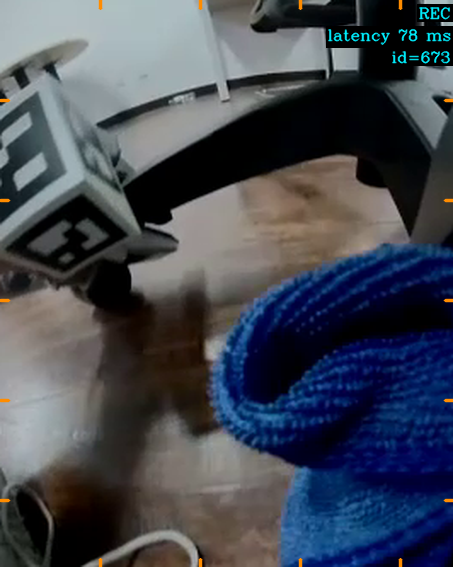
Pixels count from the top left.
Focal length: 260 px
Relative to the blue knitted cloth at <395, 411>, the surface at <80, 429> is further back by 0.15 meters.
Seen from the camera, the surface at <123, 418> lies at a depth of 0.19 meters.
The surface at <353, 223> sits 0.31 meters from the camera.
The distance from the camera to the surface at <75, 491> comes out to 0.15 meters.
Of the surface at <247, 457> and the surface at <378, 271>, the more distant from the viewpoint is the surface at <247, 457>.
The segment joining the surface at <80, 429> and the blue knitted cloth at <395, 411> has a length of 0.25 meters.
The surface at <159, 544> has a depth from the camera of 0.11 meters.
